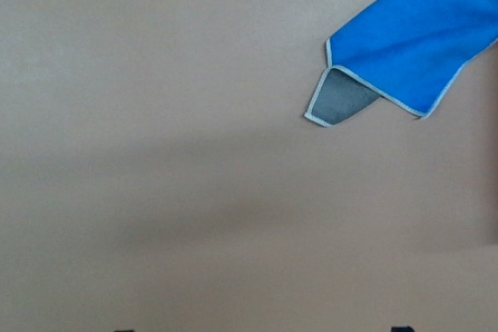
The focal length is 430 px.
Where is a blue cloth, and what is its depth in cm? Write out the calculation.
Location: (407, 47)
Opposite edges: (369, 7), (448, 86)
Apparent size = sqrt((448 - 369)^2 + (86 - 7)^2) = 112 px
Real size ≈ 14.6 cm
Distance = focal length * real size / apparent size = 430 * 14.6 / 112 = 56.1 cm
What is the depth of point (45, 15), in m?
0.546
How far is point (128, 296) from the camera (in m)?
0.653
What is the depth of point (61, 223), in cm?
62.2
